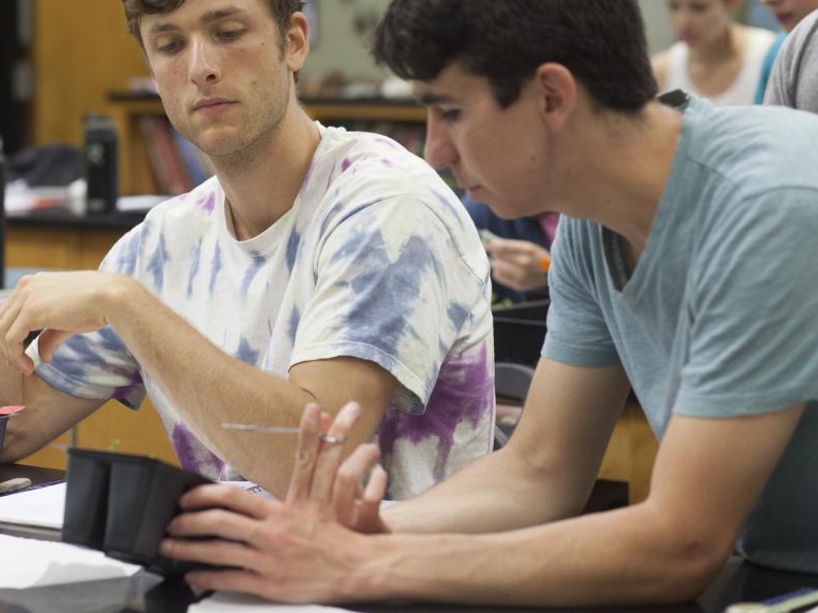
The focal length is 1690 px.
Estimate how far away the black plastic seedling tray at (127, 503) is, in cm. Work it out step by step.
Edges: (71, 448), (206, 484)
Real span ≈ 13.4 cm
Span in pixels = sqrt((206 - 71)^2 + (484 - 448)^2) = 140 px
Distance = focal length * real span / span in pixels = 1690 * 13.4 / 140 = 161.8 cm
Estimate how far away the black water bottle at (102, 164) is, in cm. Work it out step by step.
Edges: (99, 114), (102, 214)
Real span ≈ 30.6 cm
Span in pixels = sqrt((102 - 99)^2 + (214 - 114)^2) = 100 px
Distance = focal length * real span / span in pixels = 1690 * 30.6 / 100 = 517.1 cm
